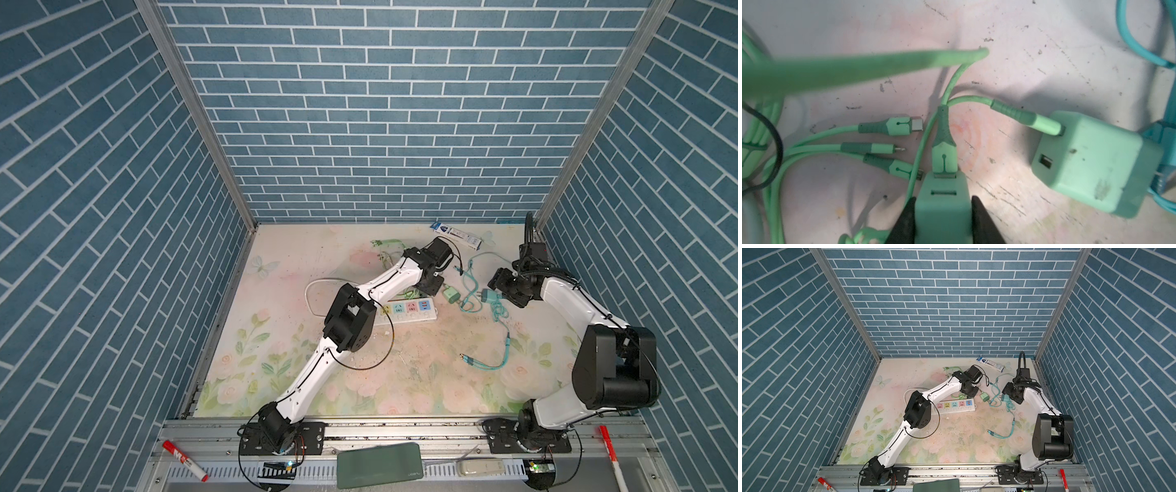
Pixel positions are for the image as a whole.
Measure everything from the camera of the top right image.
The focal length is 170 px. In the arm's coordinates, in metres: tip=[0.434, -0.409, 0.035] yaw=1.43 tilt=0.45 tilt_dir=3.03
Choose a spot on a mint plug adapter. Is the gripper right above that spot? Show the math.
Mint plug adapter: pixel (943, 213)
Where the gripper would land: (940, 205)
Error right in the image ~ 0.001 m
Error up in the image ~ 0.008 m (measured in the arm's xy plane; from this camera angle, the point appears below the landing spot)
Image right, in the arm's axes = (cos(yaw), sin(yaw)) = (cos(1.43), sin(1.43)) = (0.140, 0.990)
Image up, in the arm's axes = (-sin(yaw), cos(yaw)) = (-0.990, 0.140)
Move = error right * image right + error up * image up = 0.001 * (0.140, 0.990) + 0.008 * (-0.990, 0.140) = (-0.008, 0.002) m
Goal = tip + move = (0.434, -0.409) + (-0.008, 0.002) = (0.426, -0.407) m
Distance to move = sqrt((-0.008)**2 + 0.002**2) = 0.008 m
Lined up (within 0.02 m)? 0.008 < 0.02, so yes
